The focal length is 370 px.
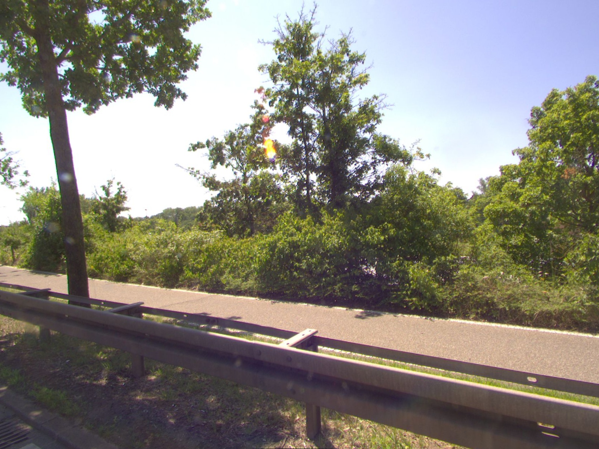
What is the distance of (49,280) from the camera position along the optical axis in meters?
10.5

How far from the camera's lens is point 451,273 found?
591 cm

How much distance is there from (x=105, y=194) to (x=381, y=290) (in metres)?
17.1

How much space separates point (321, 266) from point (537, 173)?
4.31m

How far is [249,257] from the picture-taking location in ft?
28.2

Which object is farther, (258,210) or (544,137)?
(258,210)

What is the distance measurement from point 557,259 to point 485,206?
4.63ft

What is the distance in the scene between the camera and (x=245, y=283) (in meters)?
7.58

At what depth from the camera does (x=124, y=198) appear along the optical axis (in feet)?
67.8

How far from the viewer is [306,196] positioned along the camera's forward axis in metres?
10.4

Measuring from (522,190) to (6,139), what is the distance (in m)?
17.5

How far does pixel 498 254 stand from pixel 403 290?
5.05 feet

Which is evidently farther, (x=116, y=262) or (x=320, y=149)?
(x=116, y=262)

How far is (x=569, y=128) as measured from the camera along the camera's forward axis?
6927 millimetres

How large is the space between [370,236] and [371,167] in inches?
144

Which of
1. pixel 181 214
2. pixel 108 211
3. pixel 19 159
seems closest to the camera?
pixel 181 214

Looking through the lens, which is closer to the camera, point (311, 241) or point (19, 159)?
point (311, 241)

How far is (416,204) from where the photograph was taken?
6.81m

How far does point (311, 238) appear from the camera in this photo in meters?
6.90

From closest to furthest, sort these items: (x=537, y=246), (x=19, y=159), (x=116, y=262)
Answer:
1. (x=537, y=246)
2. (x=116, y=262)
3. (x=19, y=159)

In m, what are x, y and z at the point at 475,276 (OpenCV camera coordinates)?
(2.60, 0.74, 5.47)

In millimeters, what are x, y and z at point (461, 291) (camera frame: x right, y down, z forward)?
(2371, 947, 5438)

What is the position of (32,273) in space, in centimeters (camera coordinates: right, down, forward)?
(-901, 158, 1217)
